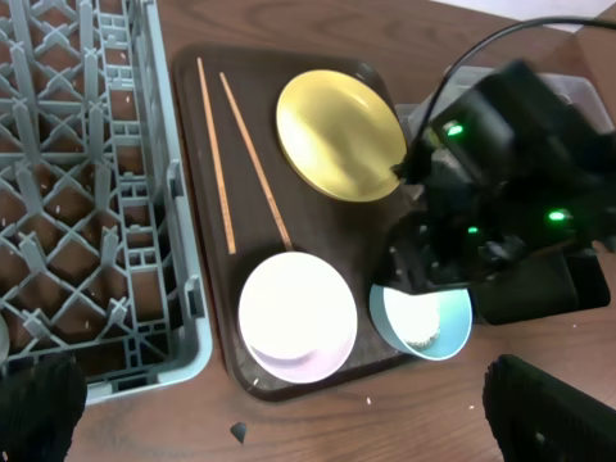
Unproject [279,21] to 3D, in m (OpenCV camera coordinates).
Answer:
(-0.041, -0.291, 0.575)

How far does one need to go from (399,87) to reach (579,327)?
0.442 metres

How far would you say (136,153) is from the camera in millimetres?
407

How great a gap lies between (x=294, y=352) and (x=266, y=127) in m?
0.260

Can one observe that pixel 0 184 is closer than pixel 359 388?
Yes

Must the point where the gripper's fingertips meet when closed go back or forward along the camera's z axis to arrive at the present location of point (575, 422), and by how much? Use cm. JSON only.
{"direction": "back", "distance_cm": 2.4}

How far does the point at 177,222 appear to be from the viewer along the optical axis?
317mm

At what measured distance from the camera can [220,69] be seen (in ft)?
1.623

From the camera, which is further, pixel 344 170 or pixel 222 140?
pixel 344 170

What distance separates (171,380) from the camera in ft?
0.897

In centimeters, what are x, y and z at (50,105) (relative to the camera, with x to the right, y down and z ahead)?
(-24.5, -11.9, 37.8)

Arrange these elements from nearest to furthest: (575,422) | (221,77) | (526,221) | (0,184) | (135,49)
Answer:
(575,422), (526,221), (0,184), (135,49), (221,77)

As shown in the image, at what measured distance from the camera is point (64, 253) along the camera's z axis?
1.145 ft

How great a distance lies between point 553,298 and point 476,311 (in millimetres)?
188

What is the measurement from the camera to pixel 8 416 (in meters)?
0.067

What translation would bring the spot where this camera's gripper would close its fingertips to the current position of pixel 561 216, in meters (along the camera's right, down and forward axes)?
(0.166, -0.043, 0.177)

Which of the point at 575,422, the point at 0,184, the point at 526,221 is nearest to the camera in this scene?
the point at 575,422

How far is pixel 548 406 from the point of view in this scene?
0.253ft

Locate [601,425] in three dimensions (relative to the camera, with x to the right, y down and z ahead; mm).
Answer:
(45, 30, 67)

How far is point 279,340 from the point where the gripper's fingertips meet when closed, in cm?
32.9

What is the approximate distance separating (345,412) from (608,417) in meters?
0.394

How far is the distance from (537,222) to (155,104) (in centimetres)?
31.0

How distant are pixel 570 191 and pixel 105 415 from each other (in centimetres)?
37.8

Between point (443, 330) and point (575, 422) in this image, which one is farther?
point (443, 330)

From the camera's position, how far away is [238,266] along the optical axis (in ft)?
1.392

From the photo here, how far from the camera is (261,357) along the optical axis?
15.12 inches

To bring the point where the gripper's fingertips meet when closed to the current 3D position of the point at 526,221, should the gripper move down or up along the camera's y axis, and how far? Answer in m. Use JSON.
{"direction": "up", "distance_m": 0.040}
